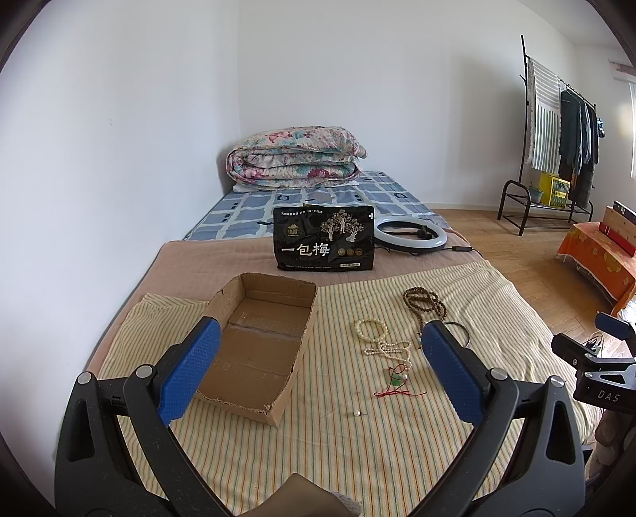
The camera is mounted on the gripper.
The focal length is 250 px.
depth to the black snack bag located at (324, 239) - 56.8 centimeters
shallower of the spot at (215, 65) and the open cardboard box located at (258, 342) - The open cardboard box located at (258, 342)
the tiny pearl located at (357, 414) depth from viewpoint - 27.6 centimeters
the spot at (229, 118) farther than the spot at (257, 435) by - 103.5 centimeters
closer: the spot at (457, 95) or the folded floral quilt located at (294, 163) - The folded floral quilt located at (294, 163)
closer one (the spot at (444, 336), the spot at (140, 263)) - The spot at (444, 336)
the spot at (259, 327) z-depth - 41.6 centimeters
point-to-point distance the folded floral quilt located at (294, 163)–the spot at (257, 435) - 120.9 centimeters
